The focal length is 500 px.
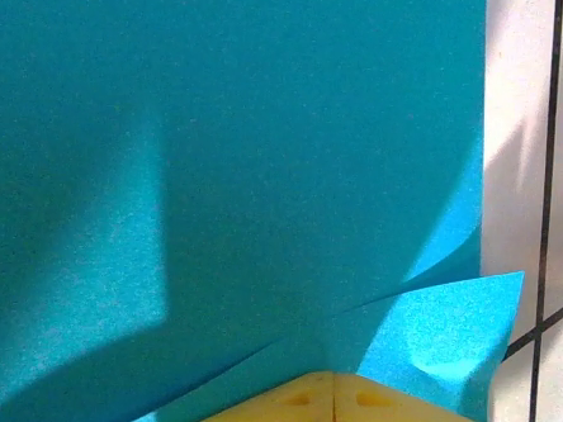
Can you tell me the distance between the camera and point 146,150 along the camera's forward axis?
67 mm

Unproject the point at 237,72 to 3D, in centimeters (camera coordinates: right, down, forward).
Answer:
(-0.6, -1.9, 7.1)

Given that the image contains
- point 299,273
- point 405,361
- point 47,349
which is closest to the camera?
point 47,349

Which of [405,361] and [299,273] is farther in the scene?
[405,361]

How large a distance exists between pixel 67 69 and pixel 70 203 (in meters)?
0.016

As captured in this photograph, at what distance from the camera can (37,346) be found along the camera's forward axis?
6.4 centimetres

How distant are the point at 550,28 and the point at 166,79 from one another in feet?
0.313

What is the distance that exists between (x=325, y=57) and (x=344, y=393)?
5.4cm

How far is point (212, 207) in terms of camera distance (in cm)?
7.4

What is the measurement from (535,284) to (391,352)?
0.058 meters

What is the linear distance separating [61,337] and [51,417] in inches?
0.43

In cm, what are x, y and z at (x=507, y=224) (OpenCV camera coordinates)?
(5.6, 0.3, 12.0)

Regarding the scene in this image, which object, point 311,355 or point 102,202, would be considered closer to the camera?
point 102,202

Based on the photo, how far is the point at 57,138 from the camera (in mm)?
61

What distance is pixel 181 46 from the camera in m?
0.066

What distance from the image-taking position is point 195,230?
0.239ft

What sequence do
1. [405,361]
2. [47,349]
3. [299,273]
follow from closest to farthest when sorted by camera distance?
[47,349], [299,273], [405,361]

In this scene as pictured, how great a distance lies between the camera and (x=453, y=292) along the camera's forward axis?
11.0 centimetres

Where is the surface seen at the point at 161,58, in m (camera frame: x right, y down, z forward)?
(-0.015, -0.019, 0.065)

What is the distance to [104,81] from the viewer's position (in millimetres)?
62

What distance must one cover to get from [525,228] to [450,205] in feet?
0.113

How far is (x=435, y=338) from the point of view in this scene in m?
0.109

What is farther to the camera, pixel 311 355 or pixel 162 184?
pixel 311 355
